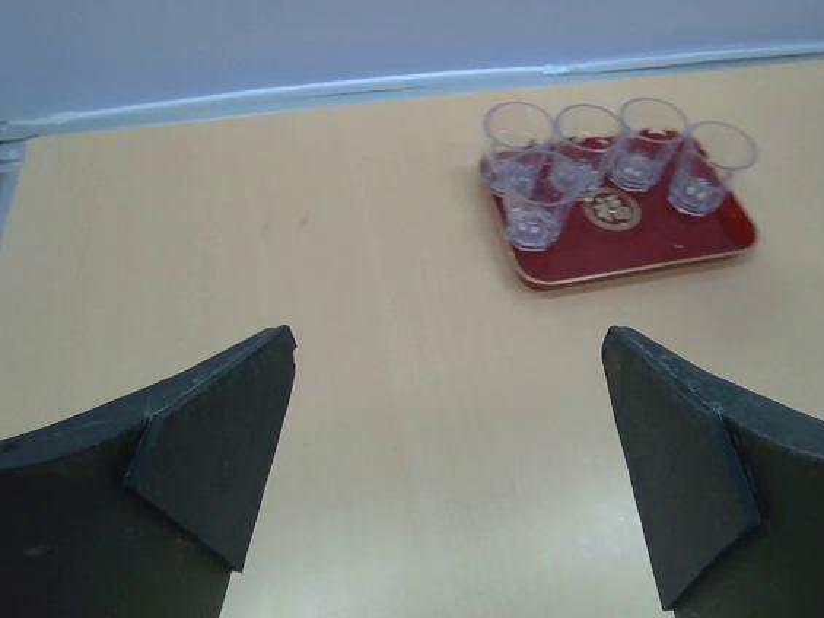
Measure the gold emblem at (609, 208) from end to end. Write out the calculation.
Physical size ≈ 5.4 cm
Opposite edges: (586, 201), (640, 219)
Size in the image = sqrt((640 - 586)^2 + (219 - 201)^2) = 57 px
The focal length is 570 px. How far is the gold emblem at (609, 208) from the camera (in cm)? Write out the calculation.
Distance = focal length * physical size / size in the image = 570 * 5.4 / 57 = 54.0 cm
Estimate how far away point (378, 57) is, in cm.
62.9
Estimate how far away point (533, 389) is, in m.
0.437
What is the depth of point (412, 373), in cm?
43.6
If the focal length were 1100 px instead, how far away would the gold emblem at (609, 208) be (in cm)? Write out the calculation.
Distance = focal length * physical size / size in the image = 1100 * 5.4 / 57 = 104.2 cm
